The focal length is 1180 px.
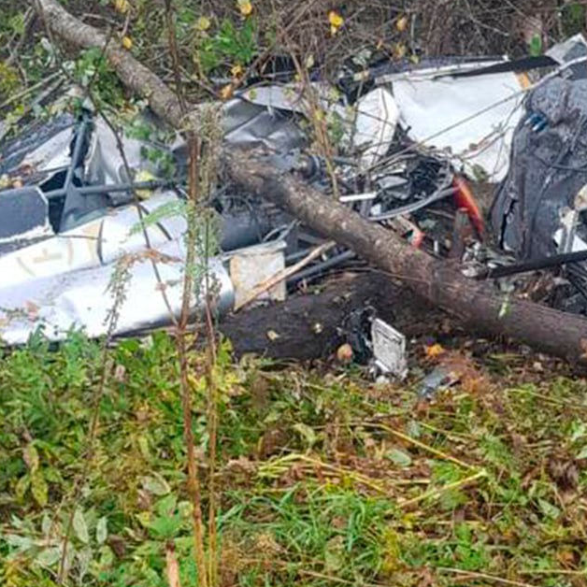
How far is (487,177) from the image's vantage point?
16.7 feet

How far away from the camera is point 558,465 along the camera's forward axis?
3183 millimetres

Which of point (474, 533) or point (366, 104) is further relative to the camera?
point (366, 104)

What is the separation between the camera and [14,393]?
11.3ft

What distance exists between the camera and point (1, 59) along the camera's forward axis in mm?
6626

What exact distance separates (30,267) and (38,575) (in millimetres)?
2101

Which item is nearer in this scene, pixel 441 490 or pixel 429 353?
pixel 441 490

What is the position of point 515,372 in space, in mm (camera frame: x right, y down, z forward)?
(779, 278, 4121)

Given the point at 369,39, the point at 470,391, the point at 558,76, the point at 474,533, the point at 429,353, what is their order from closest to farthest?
the point at 474,533
the point at 470,391
the point at 429,353
the point at 558,76
the point at 369,39

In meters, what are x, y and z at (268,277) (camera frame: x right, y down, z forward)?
(-0.10, -0.07, 4.69)

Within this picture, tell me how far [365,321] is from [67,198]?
157 cm

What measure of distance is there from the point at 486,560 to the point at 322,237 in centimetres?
224

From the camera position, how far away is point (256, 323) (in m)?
4.41

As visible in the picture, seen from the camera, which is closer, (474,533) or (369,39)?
(474,533)

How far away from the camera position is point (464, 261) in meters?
4.80

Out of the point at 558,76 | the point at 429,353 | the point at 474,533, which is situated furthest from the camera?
the point at 558,76

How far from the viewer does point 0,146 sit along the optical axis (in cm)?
596

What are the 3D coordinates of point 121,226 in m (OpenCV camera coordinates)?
(-0.71, -0.28, 5.02)

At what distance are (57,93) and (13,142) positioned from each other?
399 mm

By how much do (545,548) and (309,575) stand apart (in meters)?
0.58

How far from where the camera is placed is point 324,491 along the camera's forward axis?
124 inches

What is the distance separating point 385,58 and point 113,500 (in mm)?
3640

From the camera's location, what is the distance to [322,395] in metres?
3.74
